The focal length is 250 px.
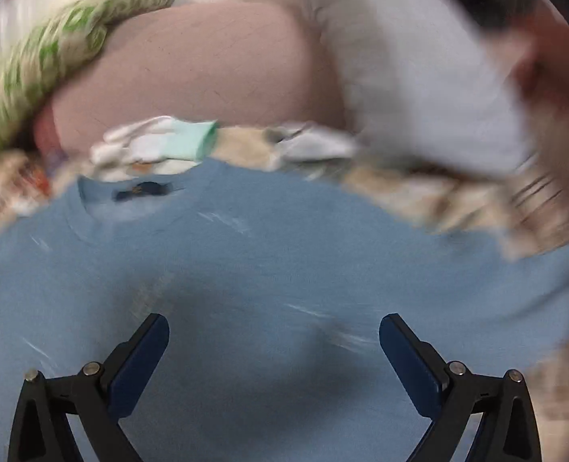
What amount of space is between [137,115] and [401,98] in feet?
1.028

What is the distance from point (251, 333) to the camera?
0.137 m

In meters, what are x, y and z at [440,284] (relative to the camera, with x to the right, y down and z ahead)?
(0.129, 0.042, 0.172)

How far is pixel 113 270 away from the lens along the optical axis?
15.2 cm

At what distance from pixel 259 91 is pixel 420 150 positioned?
205 millimetres

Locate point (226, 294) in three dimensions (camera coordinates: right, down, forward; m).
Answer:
(-0.037, 0.041, 0.152)

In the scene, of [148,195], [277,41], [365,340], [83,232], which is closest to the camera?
[365,340]

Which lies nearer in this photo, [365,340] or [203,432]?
[203,432]

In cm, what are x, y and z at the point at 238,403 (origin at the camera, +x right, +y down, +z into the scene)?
(-2.4, 9.4, 11.0)

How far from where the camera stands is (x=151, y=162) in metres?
0.252

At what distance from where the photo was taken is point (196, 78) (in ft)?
0.850

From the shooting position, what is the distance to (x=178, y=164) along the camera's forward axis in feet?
0.825

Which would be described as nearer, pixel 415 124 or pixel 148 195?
pixel 415 124

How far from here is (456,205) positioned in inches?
9.46

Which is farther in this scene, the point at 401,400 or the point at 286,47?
the point at 286,47

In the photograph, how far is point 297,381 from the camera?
122 millimetres

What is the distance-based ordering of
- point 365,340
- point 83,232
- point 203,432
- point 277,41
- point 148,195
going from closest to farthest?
point 203,432
point 365,340
point 83,232
point 148,195
point 277,41

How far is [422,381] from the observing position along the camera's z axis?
65 millimetres

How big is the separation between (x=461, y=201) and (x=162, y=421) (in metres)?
0.347

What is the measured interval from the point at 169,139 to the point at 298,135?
15.5 centimetres

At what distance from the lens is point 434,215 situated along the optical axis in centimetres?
23.8

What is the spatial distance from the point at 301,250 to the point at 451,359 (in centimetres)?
14.4

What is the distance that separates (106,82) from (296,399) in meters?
0.404
